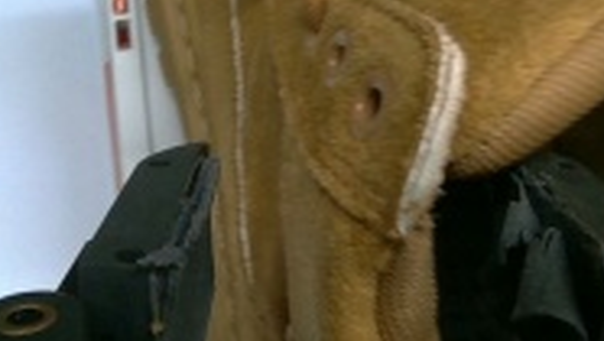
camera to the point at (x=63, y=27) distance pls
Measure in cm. The depth of the point at (x=63, y=27) is 38.7 cm.
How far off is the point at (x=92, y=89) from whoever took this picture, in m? Measured from the camera, the point at (x=92, y=89) is 0.388 m away.
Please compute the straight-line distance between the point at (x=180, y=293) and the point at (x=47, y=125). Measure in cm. The point at (x=180, y=293) and the point at (x=47, y=125) sit about 32.6 cm from each other.
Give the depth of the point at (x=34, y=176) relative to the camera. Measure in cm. The camera sees the point at (x=34, y=176) at a depth of 37.5 cm.
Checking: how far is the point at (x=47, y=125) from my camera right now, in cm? Looking through the camera, the point at (x=47, y=125) is about 37.9 cm away.
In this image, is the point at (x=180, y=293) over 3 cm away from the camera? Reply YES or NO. YES
